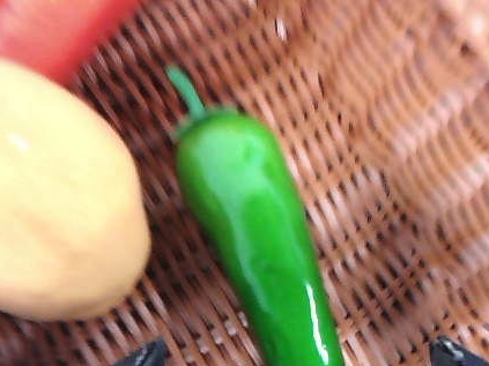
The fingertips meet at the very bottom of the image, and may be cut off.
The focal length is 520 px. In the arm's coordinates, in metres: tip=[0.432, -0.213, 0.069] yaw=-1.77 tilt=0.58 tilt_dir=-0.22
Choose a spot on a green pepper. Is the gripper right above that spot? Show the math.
Green pepper: pixel (274, 320)
Where the gripper would land: (298, 357)
Error right in the image: about -0.007 m
Error up in the image: about 0.010 m
Image right, in the arm's axes = (cos(yaw), sin(yaw)) = (cos(-1.77), sin(-1.77)) = (-0.198, -0.980)
Image up, in the arm's axes = (-sin(yaw), cos(yaw)) = (0.980, -0.198)
Move = error right * image right + error up * image up = -0.007 * (-0.198, -0.980) + 0.010 * (0.980, -0.198) = (0.011, 0.005) m
Target = tip + move = (0.432, -0.213) + (0.011, 0.005) = (0.443, -0.208) m
Length of the move = sqrt(0.011^2 + 0.005^2) = 0.012 m
Lined up (within 0.02 m)? 0.012 < 0.02, so yes
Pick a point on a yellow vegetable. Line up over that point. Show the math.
Yellow vegetable: pixel (20, 193)
Where the gripper would land: (298, 357)
Error right in the image: about -0.067 m
Error up in the image: about 0.038 m
Image right, in the arm's axes = (cos(yaw), sin(yaw)) = (cos(-1.77), sin(-1.77)) = (-0.198, -0.980)
Image up, in the arm's axes = (-sin(yaw), cos(yaw)) = (0.980, -0.198)
Move = error right * image right + error up * image up = -0.067 * (-0.198, -0.980) + 0.038 * (0.980, -0.198) = (0.051, 0.058) m
Target = tip + move = (0.432, -0.213) + (0.051, 0.058) = (0.483, -0.155) m
Length of the move = sqrt(0.051^2 + 0.058^2) = 0.077 m
Lined up before the move (within 0.02 m)? 0.077 >= 0.02, so no
